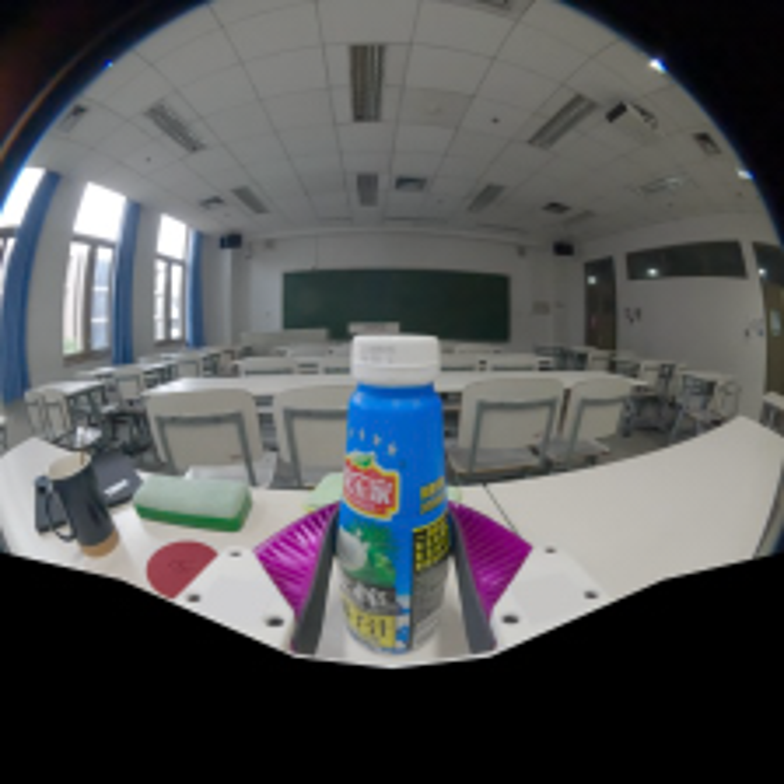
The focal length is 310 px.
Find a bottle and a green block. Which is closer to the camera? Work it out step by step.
Bottle: at (393, 523), depth ≈ 11.1 cm
Green block: at (218, 505), depth ≈ 28.8 cm
Comparison: 11.1 < 28.8
Closer to the camera: bottle
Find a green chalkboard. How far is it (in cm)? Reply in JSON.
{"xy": [449, 306], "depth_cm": 573.5}
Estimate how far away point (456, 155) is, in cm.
257.4
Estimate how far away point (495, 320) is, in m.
5.883
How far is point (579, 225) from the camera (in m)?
4.148
